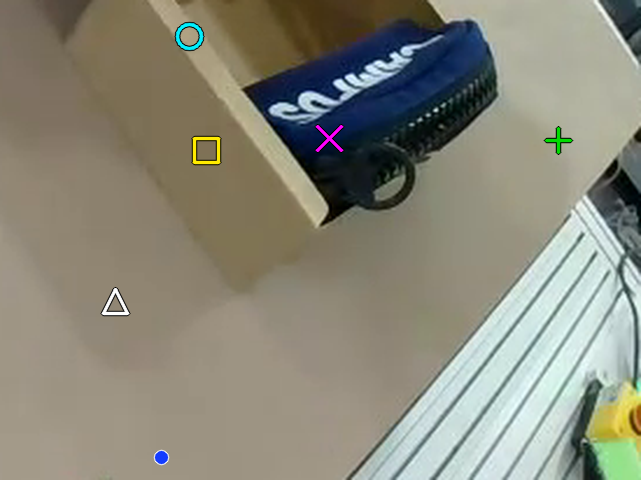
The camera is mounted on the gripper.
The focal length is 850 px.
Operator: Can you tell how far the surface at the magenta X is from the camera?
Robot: Approximately 0.454 m.
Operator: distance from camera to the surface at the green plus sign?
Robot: Roughly 0.801 m from the viewpoint.
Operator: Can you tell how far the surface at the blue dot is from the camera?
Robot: 0.422 m or so.
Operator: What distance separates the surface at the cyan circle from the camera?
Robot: 0.434 m from the camera.
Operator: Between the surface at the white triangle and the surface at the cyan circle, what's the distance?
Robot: It's about 0.147 m.
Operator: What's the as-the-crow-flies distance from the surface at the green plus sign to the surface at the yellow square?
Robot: Somewhere around 0.458 m.
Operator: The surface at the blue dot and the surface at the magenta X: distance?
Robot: About 0.191 m.
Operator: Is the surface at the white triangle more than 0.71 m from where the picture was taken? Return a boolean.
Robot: False
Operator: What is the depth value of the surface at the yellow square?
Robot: It's 0.454 m away.
